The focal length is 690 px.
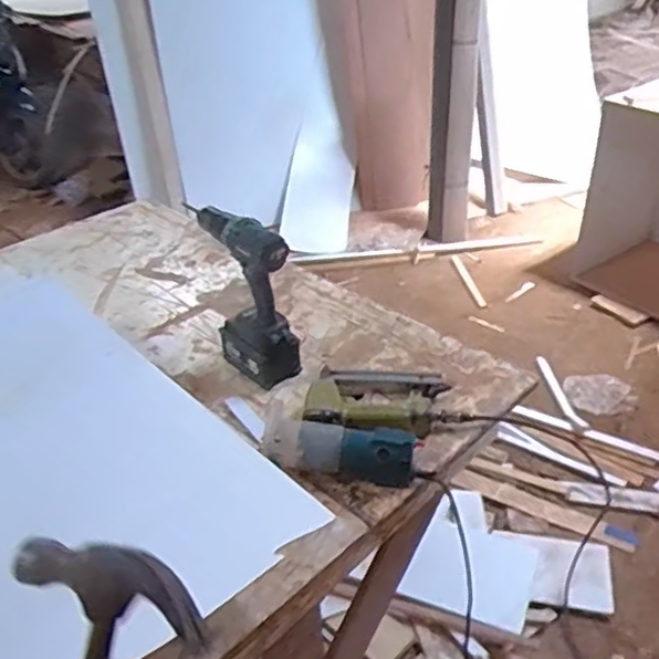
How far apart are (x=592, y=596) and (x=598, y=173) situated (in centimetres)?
165.4

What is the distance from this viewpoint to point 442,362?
4.003ft

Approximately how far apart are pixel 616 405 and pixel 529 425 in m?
0.338

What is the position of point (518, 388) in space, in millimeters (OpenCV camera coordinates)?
(319, 100, 1166)

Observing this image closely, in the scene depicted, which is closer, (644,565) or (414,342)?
(414,342)

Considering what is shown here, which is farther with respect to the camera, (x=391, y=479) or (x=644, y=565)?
(x=644, y=565)

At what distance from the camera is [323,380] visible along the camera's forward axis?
3.698ft

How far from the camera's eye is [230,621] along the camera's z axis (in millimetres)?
811

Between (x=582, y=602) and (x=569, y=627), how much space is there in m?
0.073

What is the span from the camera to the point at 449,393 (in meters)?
1.134

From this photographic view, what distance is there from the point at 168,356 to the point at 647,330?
2.024 m

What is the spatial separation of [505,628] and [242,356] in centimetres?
94.8

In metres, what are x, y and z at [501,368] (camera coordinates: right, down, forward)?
(0.300, 0.068, 1.199)

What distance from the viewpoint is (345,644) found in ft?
3.973

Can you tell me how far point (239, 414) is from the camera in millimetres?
1131

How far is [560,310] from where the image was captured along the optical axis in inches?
108.67

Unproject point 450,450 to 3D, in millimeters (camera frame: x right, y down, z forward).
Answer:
(184, 184, 1048)

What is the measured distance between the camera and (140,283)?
57.36 inches

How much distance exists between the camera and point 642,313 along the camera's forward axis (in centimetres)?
268.5

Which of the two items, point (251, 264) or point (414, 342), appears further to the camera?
point (414, 342)

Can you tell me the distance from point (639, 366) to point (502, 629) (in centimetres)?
125.0

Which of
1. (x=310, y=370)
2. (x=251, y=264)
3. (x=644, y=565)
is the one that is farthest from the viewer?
(x=644, y=565)

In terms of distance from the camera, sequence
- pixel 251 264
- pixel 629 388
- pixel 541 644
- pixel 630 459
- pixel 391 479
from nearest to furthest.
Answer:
pixel 391 479 → pixel 251 264 → pixel 541 644 → pixel 630 459 → pixel 629 388
